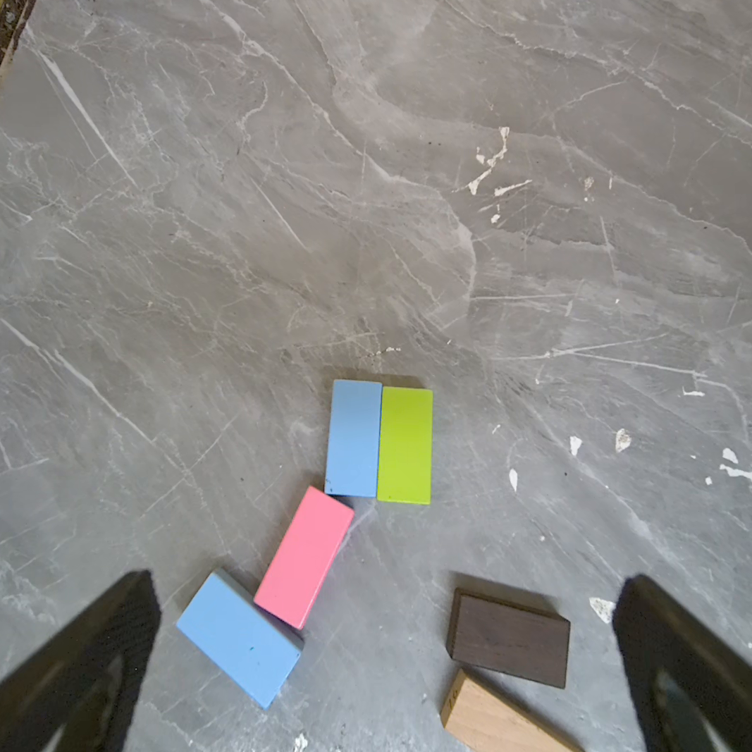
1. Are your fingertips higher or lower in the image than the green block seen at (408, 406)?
Lower.
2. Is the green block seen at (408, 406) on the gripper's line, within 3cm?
No.
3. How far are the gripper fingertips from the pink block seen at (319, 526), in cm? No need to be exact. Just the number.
17
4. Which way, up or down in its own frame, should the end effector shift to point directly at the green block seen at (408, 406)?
down
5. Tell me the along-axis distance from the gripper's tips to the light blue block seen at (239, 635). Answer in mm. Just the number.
86
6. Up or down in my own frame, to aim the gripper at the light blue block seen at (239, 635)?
down
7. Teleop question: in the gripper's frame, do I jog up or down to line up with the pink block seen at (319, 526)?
down
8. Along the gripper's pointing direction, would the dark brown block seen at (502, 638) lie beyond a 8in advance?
No.
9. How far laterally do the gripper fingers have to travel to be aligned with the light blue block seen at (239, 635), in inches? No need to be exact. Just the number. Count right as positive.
-3
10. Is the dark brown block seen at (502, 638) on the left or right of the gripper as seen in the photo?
right
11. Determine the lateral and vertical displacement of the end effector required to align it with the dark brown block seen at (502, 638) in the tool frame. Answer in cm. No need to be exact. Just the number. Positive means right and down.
(6, 15)
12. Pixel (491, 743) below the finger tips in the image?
Yes.
